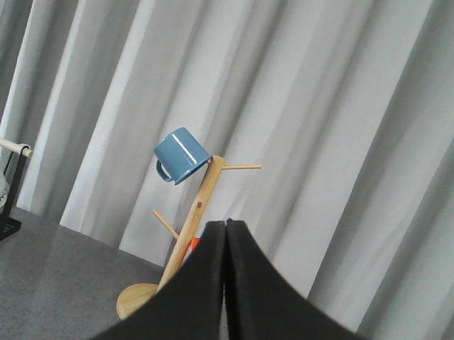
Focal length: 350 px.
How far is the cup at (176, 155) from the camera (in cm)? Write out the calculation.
Physical span ≈ 7.0 cm
Edge pixels: (161, 139), (192, 173)
Span in pixels = √((192 - 161)² + (173 - 139)²) = 46 px
Depth = focal length × physical span / span in pixels = 350 × 7.0 / 46 = 53.3 cm
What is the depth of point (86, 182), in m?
0.720
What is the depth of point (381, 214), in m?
0.698
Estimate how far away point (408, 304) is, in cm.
72.9
